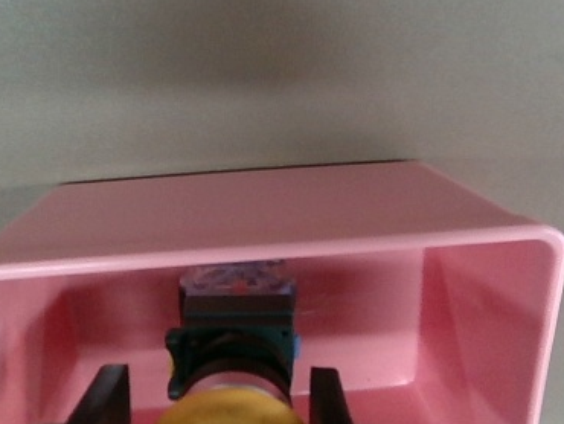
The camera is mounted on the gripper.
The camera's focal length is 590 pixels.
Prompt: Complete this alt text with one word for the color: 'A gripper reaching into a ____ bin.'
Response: Pink

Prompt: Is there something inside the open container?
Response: Yes, there is.

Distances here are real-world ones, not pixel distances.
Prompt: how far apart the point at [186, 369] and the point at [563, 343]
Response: 15.8 centimetres

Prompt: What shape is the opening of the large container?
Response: The opening is roughly rectangular with rounded corners.

